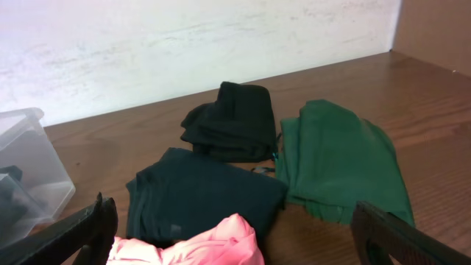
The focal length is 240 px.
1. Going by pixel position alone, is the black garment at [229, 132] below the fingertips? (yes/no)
No.
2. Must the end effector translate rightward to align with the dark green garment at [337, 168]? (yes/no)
Yes.
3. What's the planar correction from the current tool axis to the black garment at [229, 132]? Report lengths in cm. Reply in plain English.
The sideways and vertical offset from the gripper's axis to the black garment at [229, 132] is 0.6 centimeters left and 7.3 centimeters down.
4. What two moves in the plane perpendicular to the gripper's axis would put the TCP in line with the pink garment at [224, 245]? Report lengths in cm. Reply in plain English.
Aligning the claw with the pink garment at [224, 245] in gripper coordinates takes 0.8 centimeters left and 10.4 centimeters down.
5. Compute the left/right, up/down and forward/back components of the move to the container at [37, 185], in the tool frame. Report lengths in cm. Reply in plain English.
Using the gripper's own axes, the move from the fingertips to the container at [37, 185] is 27.5 centimeters left, 13.4 centimeters down and 19.5 centimeters forward.
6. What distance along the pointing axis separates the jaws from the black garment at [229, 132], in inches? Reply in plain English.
Ignoring sideways offset, the black garment at [229, 132] is ahead of the fingertips along the approach axis by 9.4 inches.
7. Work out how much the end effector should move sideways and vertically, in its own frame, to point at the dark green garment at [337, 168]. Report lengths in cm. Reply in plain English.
The in-plane displacement from the gripper axis to the dark green garment at [337, 168] amounts to 11.4 centimeters right and 7.5 centimeters down.
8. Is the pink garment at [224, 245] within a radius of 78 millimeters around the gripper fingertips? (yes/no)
No.
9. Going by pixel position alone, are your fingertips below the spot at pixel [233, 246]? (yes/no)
No.
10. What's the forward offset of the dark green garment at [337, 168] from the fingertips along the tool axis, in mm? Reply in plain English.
The approach depth from the fingertips to the dark green garment at [337, 168] is about 151 millimeters.
